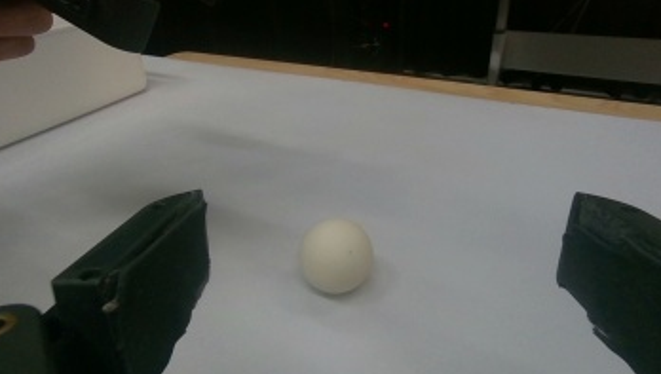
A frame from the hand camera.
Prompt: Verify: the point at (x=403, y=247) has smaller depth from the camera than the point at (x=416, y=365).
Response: No.

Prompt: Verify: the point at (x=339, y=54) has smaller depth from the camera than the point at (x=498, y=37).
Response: No.

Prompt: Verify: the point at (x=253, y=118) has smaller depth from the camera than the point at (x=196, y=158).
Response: No.

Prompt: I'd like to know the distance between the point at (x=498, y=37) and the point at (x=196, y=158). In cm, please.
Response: 156.5 cm.

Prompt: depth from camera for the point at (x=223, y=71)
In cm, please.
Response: 57.1 cm.

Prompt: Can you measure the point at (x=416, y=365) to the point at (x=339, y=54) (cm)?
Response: 203.8 cm.

